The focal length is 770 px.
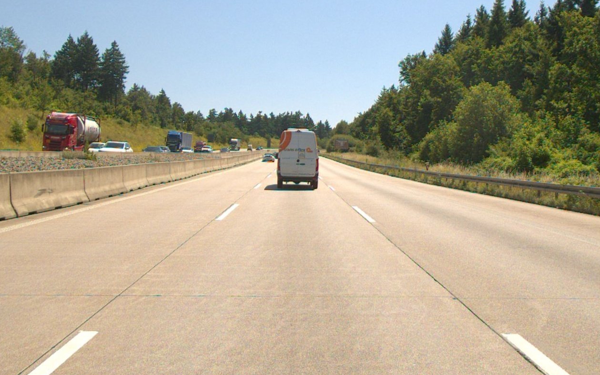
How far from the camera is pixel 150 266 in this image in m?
10.7

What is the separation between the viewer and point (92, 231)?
1560cm

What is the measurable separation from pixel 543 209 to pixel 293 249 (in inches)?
514

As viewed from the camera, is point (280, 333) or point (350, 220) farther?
point (350, 220)

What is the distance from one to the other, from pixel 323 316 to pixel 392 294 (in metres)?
1.55

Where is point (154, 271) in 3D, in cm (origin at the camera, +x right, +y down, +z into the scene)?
(-191, 105, 1023)

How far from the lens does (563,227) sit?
1731cm

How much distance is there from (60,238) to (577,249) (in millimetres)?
9150

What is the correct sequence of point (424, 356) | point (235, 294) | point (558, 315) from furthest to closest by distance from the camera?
1. point (235, 294)
2. point (558, 315)
3. point (424, 356)

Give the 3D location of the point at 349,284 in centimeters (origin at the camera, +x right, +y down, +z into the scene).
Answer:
(59, 111, 926)

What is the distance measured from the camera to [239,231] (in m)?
15.9

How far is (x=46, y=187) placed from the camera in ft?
68.8

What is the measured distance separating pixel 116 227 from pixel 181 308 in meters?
9.04

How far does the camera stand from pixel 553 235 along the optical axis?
15.5m

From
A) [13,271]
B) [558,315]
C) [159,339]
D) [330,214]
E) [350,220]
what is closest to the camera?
[159,339]

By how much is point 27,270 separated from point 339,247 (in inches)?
204

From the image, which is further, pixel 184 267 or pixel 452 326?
pixel 184 267

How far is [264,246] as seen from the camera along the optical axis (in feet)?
43.3

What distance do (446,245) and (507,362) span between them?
7966 mm

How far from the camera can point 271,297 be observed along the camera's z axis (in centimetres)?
847

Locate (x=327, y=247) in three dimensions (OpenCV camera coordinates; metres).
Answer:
(0.47, 0.97, 13.26)

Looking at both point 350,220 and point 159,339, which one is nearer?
point 159,339

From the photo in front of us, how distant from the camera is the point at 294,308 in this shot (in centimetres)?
784
